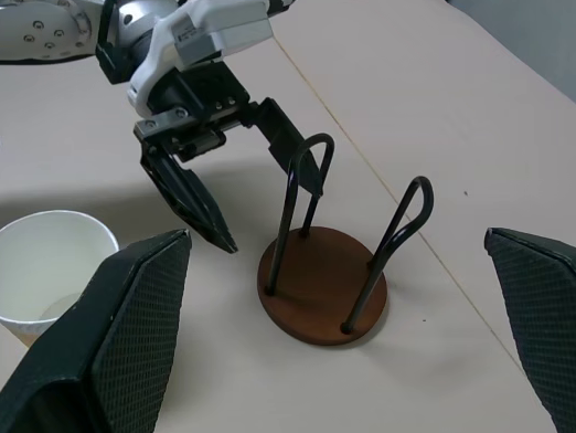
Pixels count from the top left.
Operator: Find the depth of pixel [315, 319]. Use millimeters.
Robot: 334 millimeters or so.
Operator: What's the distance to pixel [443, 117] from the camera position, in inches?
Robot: 21.7 inches.
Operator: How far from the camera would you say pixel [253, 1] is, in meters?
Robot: Approximately 0.236 meters.
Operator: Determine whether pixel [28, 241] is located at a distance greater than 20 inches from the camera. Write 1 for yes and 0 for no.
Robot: 0
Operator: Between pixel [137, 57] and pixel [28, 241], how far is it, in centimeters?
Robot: Around 12.9 centimeters.
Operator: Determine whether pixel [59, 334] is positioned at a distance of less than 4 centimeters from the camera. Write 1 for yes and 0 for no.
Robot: 0
